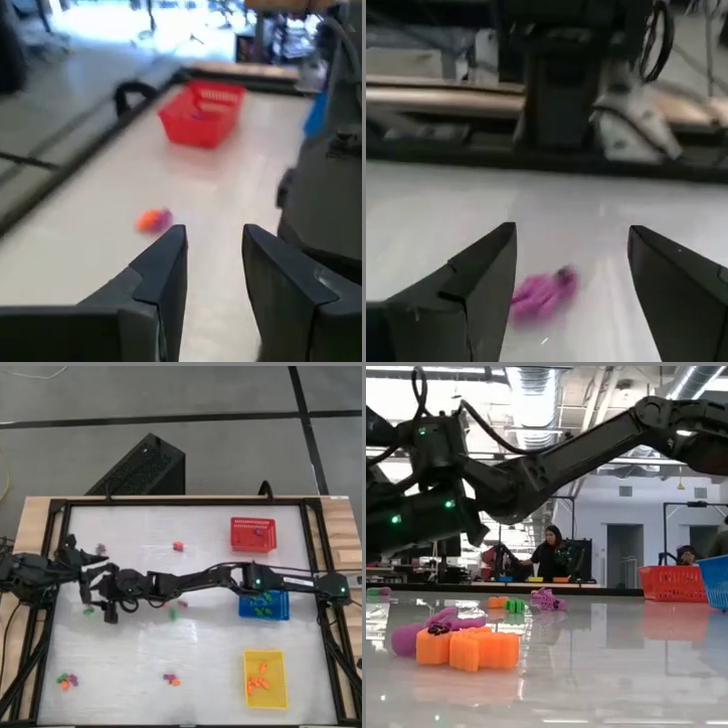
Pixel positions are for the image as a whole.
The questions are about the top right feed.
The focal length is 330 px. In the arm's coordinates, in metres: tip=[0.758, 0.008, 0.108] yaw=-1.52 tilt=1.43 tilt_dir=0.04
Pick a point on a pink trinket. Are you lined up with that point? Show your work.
Pink trinket: pixel (542, 293)
Spot straight below the gripper: (563, 349)
Offset right in the image: about -0.010 m
Offset up in the image: about 0.026 m
Image right, in the arm's axes = (cos(yaw), sin(yaw)) = (cos(-1.52), sin(-1.52)) = (0.051, -0.999)
Image up, in the arm's axes = (-sin(yaw), cos(yaw)) = (0.999, 0.051)
Move = offset right * image right + offset up * image up = -0.010 * (0.051, -0.999) + 0.026 * (0.999, 0.051) = (0.025, 0.011) m
New position = tip + move = (0.758, 0.008) + (0.025, 0.011) = (0.783, 0.019) m
Distance to move = sqrt(0.025^2 + 0.011^2) = 0.027 m
Lined up (within 0.02 m)? 0.027 >= 0.02, so no
